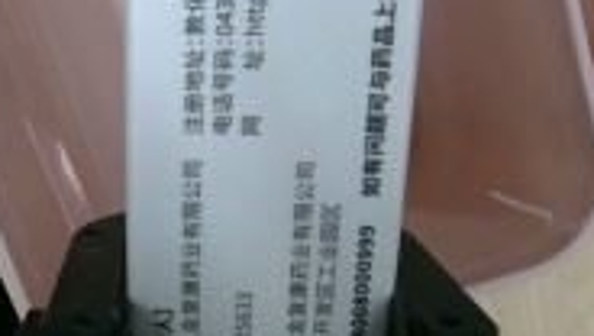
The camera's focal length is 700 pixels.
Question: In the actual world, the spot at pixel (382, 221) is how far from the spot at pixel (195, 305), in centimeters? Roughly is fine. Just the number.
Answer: 2

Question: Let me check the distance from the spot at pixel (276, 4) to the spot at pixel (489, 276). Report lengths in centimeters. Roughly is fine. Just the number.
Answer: 14

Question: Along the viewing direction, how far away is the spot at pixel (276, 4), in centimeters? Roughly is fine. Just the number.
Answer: 7

